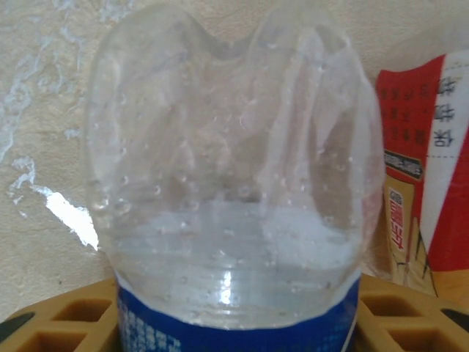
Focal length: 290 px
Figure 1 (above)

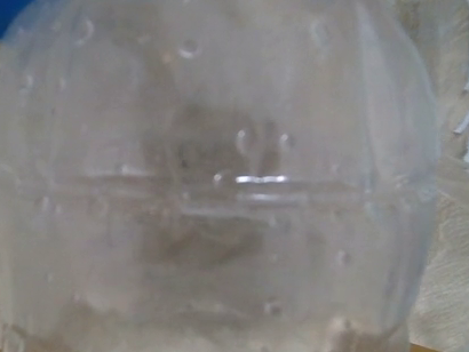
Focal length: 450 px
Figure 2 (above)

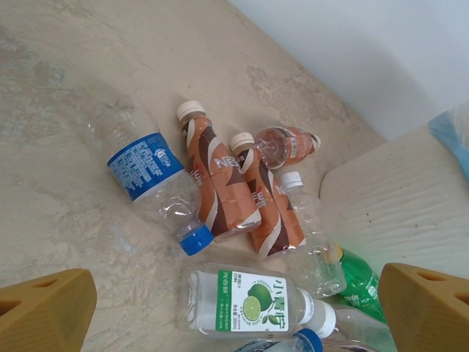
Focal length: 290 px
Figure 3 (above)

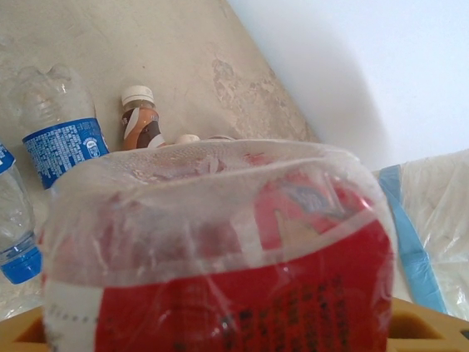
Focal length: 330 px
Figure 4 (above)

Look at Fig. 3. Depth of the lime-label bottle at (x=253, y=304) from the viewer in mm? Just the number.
279
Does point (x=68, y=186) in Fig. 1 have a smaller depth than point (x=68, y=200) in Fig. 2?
no
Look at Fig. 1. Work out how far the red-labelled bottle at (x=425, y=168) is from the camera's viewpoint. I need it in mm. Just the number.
76
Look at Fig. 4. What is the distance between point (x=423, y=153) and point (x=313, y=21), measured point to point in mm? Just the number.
443
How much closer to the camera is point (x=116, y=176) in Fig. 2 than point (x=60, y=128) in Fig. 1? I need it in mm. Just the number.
22
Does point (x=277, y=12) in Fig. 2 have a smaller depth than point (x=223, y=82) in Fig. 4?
yes
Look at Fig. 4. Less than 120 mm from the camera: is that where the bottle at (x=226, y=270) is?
yes
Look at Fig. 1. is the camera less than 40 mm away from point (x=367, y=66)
no
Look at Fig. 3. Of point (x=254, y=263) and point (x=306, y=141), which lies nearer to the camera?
point (x=254, y=263)
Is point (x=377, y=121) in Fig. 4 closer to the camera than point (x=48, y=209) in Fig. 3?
no
